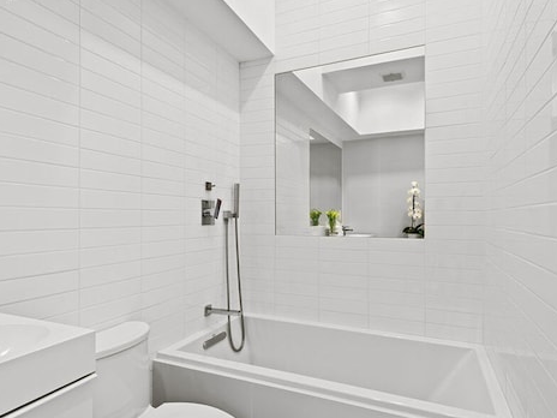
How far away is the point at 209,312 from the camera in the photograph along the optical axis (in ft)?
7.87

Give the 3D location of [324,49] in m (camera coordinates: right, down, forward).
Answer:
(0.31, -1.07, 2.56)

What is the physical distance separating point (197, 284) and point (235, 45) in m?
1.61

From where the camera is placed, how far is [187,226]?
2.23 meters

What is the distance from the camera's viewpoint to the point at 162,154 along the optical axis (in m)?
2.02

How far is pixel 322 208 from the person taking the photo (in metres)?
2.61

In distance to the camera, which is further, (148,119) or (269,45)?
(269,45)

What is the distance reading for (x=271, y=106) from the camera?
8.88 feet

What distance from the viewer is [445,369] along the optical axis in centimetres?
210

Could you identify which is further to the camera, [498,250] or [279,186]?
[279,186]

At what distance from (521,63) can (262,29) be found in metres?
1.74

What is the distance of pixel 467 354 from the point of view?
2054 mm

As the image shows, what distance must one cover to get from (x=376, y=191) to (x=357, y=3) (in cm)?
122

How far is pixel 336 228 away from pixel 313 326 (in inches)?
26.5

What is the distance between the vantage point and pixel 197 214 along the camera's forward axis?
2.31m

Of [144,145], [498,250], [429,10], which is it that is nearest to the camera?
[498,250]

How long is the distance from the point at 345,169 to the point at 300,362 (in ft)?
4.40

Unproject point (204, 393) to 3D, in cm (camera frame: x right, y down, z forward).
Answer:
(-36, 90, 177)

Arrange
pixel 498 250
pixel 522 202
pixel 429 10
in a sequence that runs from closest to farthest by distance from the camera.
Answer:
pixel 522 202 → pixel 498 250 → pixel 429 10

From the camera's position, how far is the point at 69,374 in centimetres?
93

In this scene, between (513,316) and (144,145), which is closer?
(513,316)

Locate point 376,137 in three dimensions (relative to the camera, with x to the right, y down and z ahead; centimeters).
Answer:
(64, -47, 247)

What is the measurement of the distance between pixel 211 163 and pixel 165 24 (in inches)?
32.8
